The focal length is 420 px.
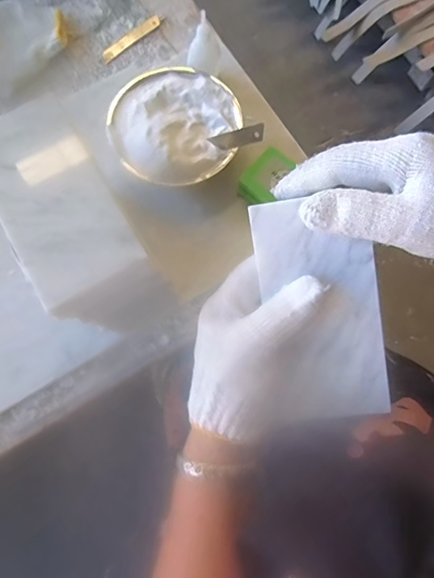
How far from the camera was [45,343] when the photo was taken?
0.450 m

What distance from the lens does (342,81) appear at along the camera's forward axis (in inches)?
61.07

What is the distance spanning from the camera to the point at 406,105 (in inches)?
62.88

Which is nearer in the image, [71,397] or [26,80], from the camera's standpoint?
[71,397]

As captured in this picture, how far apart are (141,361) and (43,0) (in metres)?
0.502

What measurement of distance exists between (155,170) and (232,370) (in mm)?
266

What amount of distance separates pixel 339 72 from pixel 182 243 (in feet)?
4.588

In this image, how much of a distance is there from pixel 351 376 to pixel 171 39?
50.4 centimetres

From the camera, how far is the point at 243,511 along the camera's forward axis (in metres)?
0.276

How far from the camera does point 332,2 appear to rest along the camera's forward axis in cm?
145.8

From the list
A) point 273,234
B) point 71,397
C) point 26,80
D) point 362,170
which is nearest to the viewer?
point 362,170

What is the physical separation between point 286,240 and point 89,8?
0.500 m

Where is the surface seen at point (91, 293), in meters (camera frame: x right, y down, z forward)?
(-0.087, 0.003, 0.290)

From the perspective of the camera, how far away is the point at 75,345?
0.451 metres

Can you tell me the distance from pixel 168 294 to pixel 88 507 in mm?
845

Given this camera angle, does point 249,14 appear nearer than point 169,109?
No

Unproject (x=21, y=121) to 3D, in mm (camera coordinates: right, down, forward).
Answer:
(-148, -127, 314)

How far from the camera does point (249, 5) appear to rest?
1.539 metres

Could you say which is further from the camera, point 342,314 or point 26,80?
point 26,80

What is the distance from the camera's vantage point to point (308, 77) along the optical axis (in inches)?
62.58

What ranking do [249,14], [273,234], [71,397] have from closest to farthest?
1. [273,234]
2. [71,397]
3. [249,14]

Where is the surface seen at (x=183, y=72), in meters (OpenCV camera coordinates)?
(-0.039, -0.251, 0.483)

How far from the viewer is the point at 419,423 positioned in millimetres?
291
